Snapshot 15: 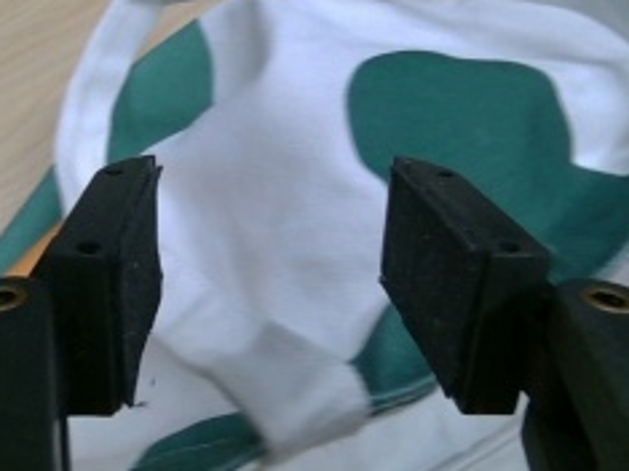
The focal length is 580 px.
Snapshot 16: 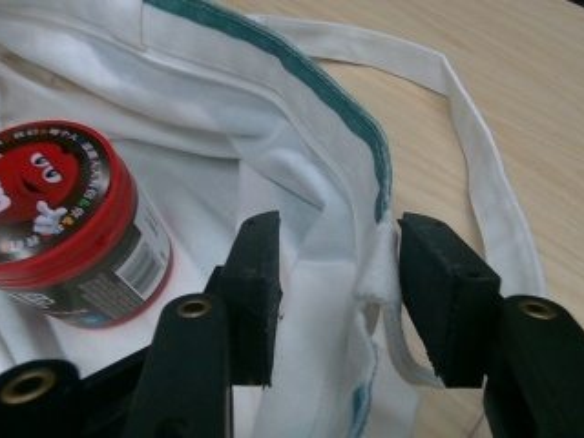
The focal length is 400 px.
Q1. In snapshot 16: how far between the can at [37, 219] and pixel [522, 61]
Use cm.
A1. Estimated: 31.8 centimetres.

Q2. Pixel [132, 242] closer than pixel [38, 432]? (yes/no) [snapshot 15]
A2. no

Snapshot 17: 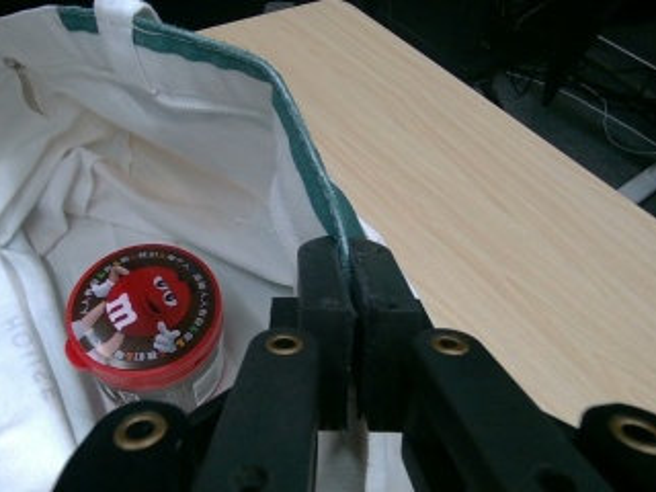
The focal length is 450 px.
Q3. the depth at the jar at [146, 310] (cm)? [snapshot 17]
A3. Maybe 18.1 centimetres.

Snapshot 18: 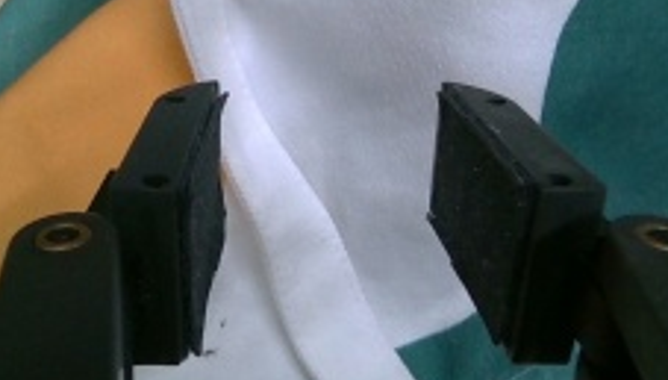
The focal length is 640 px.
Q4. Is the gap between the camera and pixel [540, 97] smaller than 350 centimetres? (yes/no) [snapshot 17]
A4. yes

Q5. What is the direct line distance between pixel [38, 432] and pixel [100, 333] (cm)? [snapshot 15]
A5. Close to 2.6 centimetres.

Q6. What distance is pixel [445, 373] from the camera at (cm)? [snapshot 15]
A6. 9.1 centimetres or so.

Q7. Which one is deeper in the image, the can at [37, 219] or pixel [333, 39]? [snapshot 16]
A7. Pixel [333, 39].

